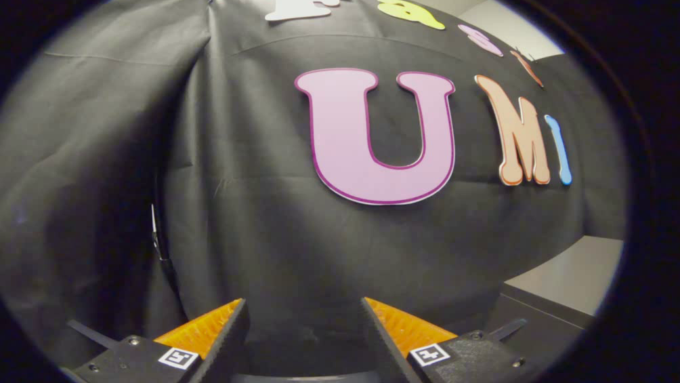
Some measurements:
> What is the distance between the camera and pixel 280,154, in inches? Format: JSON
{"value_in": 12.1}
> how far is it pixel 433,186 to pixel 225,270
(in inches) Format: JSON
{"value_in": 13.6}
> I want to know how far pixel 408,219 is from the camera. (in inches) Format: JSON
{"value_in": 12.2}
